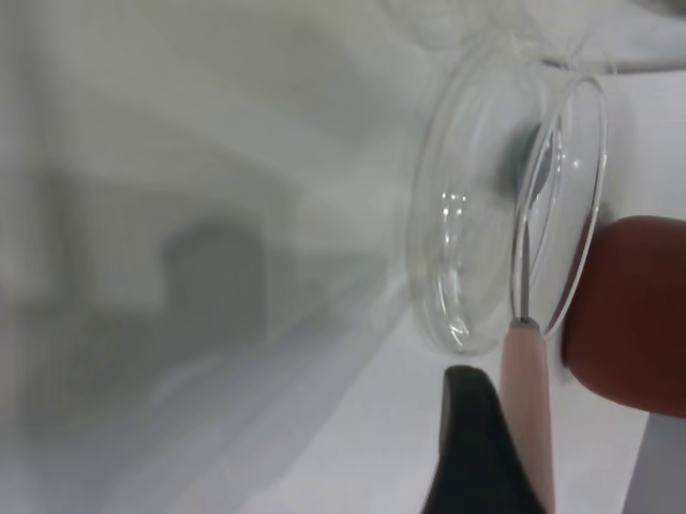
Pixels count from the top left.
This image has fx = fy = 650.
Pixel column 5, row 360 appears at a camera distance of 0.091 m.
The distance from the camera to pixel column 172, row 347 is 0.116 m.
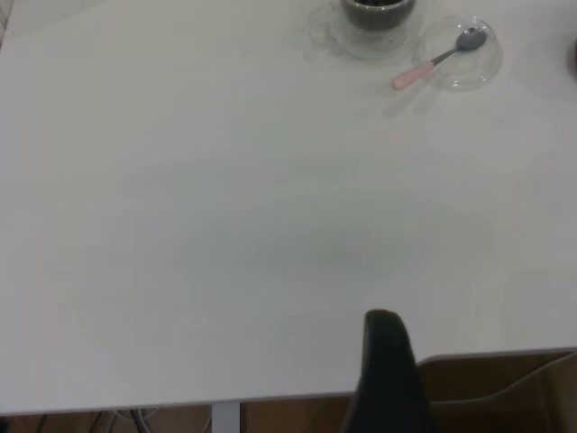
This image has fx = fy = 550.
The spoon near column 433, row 64 appears at a camera distance of 0.575 m.
The distance from the camera to pixel column 509, row 390 is 1.190 m.
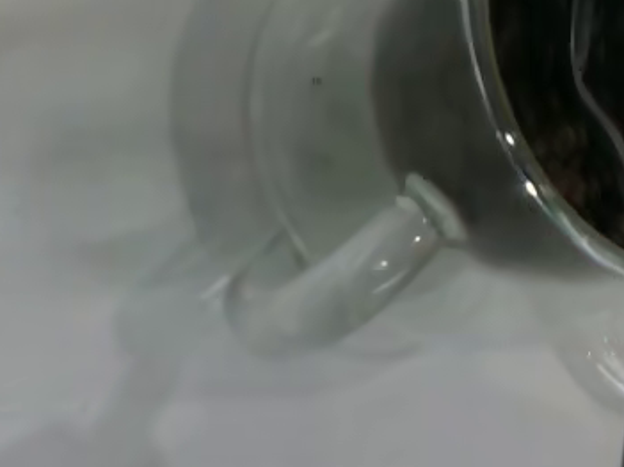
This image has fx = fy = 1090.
Pixel column 480, row 274 appears at a camera distance of 0.282 m.
The distance from the camera to pixel column 162, row 231 is 0.232 m.
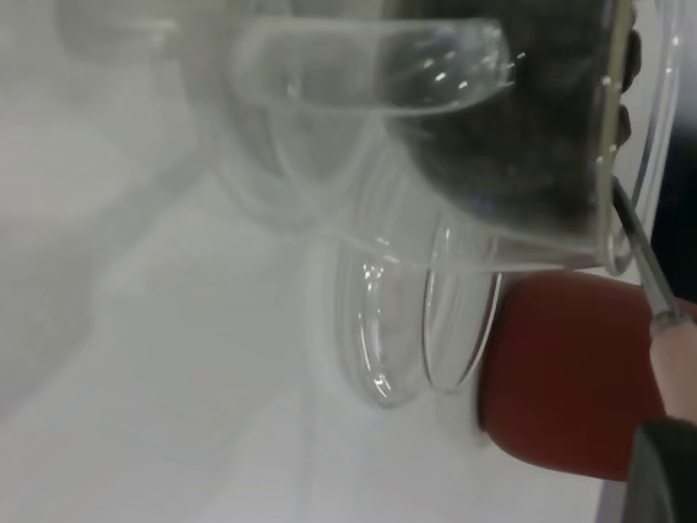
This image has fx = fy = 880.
Pixel column 23, row 171 appears at a camera distance of 0.151 m.
The distance from the camera to pixel column 521, row 372 is 0.381 m.
